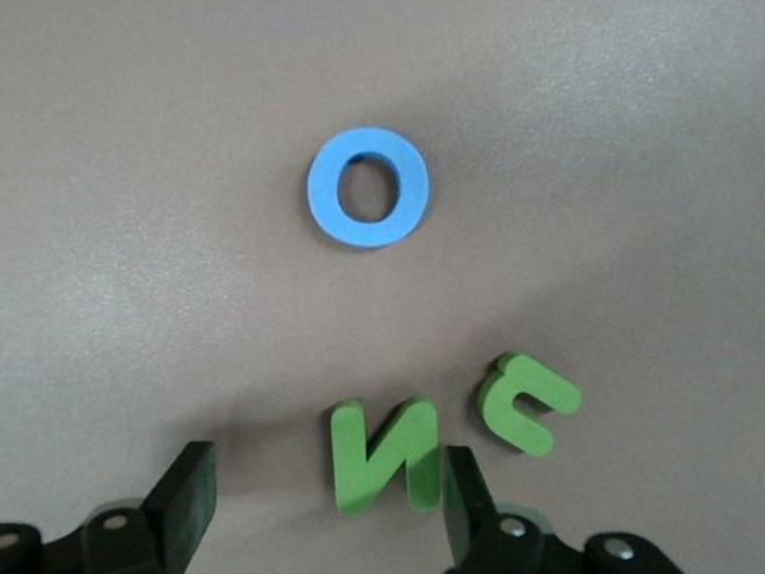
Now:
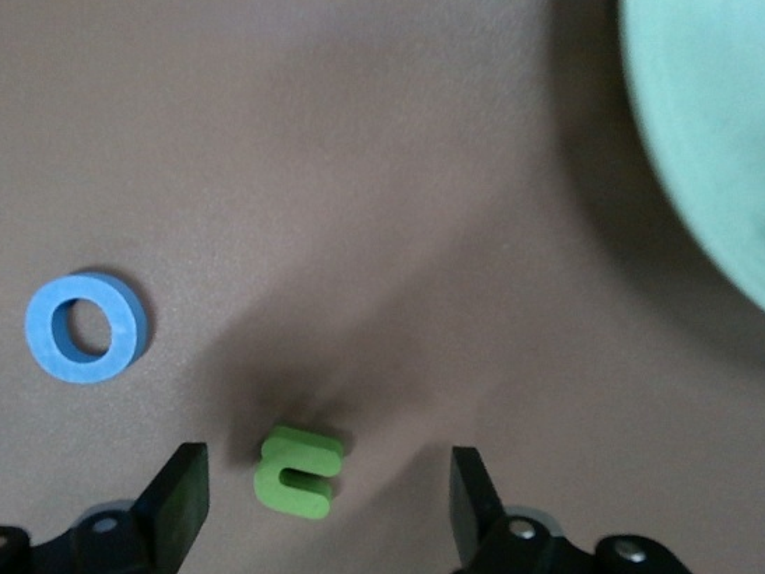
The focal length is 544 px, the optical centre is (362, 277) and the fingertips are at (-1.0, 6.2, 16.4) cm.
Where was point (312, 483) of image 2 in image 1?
[540, 416]
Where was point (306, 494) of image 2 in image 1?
[533, 426]
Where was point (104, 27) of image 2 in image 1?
out of view
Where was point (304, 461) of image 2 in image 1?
[544, 390]
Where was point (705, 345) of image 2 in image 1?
out of view
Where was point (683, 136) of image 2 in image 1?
out of view
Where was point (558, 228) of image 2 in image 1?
out of view
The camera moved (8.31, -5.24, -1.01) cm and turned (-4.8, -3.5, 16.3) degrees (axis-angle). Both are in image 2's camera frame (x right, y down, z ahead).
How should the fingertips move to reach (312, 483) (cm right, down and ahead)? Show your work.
In image 1: (540, 416)
Lens distortion: small
Corrected for the turn = (540, 416) rotated by (4.8, 3.5, -16.3) degrees = (600, 311)
Shift in x = 600 - 312 = 288 px
Pixels from centre = 600 - 362 = 238 px
Depth = (focal length * move right - pixels from centre * move ahead) / shift = (544 * 8.31 - 238 * (-1.01)) / 288 = (4520.64 - (-240.38)) / 288 = 4761.02 / 288 = 16.5 cm
Right of the camera = (x - centre x) * depth / focal length = (312 - 362) * 16.5 / 544 = -1.5 cm
Down from the camera = (y - centre y) * depth / focal length = (483 - 277) * 16.5 / 544 = 6.2 cm
From the fingertips = (right, down, depth) - fingertips = (-1.5, 6.2, 16.5) - (-1.0, 6.2, 16.4) = (-0.5, 0.0, 0.1) cm
If I closed now, would that point be between the fingertips? yes
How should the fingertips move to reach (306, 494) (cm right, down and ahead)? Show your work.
In image 1: (533, 426)
Lens distortion: small
Corrected for the turn = (533, 426) rotated by (4.8, 3.5, -16.3) degrees = (596, 323)
Shift in x = 596 - 306 = 290 px
Pixels from centre = 596 - 362 = 234 px
Depth = (focal length * move right - pixels from centre * move ahead) / shift = (544 * 8.31 - 234 * (-1.01)) / 290 = (4520.64 - (-236.34)) / 290 = 4756.98 / 290 = 16.4 cm
Right of the camera = (x - centre x) * depth / focal length = (306 - 362) * 16.4 / 544 = -1.7 cm
Down from the camera = (y - centre y) * depth / focal length = (494 - 277) * 16.4 / 544 = 6.5 cm
From the fingertips = (right, down, depth) - fingertips = (-1.7, 6.5, 16.4) - (-1.0, 6.2, 16.4) = (-0.7, 0.3, 0.0) cm
If I closed now, would that point be between the fingertips? yes
